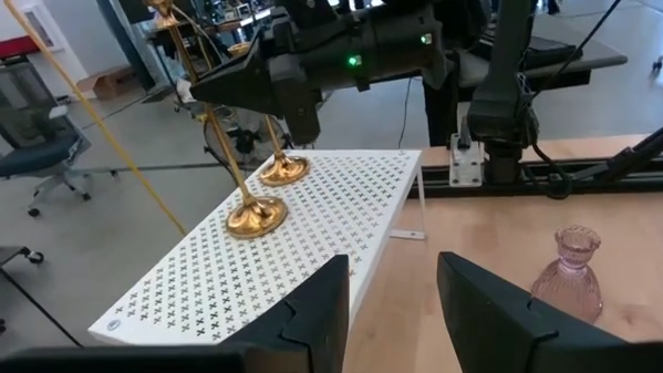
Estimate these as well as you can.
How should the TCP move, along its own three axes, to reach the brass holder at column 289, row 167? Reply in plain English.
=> It's 9.7 cm left, 5.8 cm down and 34.4 cm forward.
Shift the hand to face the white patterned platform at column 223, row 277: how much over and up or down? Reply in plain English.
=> Correction is 13.0 cm left and 11.5 cm down.
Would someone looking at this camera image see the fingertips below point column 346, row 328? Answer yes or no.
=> No.
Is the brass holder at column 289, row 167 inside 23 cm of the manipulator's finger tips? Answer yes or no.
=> No.
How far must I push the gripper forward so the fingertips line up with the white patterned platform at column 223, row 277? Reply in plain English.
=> 17.9 cm forward.
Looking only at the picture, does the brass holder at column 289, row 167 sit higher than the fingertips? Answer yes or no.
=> Yes.
